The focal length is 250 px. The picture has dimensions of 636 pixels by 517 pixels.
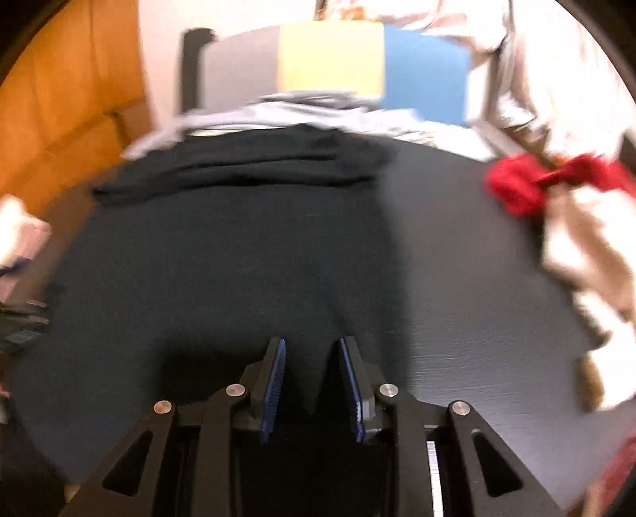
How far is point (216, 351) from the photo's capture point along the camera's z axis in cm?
11.9

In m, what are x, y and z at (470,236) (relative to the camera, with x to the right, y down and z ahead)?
(0.144, -0.038, 0.193)

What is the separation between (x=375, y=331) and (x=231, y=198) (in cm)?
17.1

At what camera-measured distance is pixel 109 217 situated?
0.725 ft

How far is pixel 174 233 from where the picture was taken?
0.182 metres

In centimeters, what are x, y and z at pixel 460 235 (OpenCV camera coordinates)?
(13.4, -3.9, 19.4)

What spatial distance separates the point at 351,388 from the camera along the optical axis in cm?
7.9

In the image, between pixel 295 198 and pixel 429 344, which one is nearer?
pixel 429 344

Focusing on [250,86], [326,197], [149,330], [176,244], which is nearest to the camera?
[149,330]

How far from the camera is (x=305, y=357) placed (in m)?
0.119

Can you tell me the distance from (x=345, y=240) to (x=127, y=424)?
0.181 meters

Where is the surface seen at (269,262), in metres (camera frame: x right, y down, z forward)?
(-0.028, -0.010, 0.155)

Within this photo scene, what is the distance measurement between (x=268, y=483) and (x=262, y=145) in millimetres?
307

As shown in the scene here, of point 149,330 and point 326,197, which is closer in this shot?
point 149,330

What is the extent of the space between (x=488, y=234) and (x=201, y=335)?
0.256 metres

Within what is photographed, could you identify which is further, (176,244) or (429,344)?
(176,244)

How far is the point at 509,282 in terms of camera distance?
0.511 ft

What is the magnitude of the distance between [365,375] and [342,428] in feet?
0.124

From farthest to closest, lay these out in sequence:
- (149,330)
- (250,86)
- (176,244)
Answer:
(250,86), (176,244), (149,330)

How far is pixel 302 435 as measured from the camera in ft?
0.318

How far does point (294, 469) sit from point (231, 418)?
0.053 metres

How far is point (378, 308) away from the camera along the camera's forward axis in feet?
0.453

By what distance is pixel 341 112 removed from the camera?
65.4 cm
